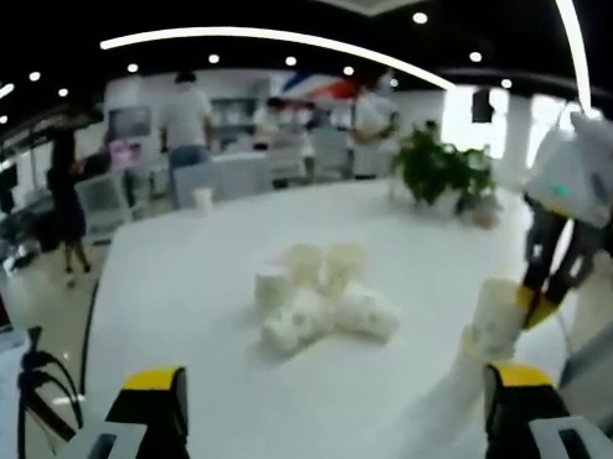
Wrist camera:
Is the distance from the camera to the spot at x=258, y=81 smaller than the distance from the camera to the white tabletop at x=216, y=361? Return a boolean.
False
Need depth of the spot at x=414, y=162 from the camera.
About 84.3 cm from the camera.
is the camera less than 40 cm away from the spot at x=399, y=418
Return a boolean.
True
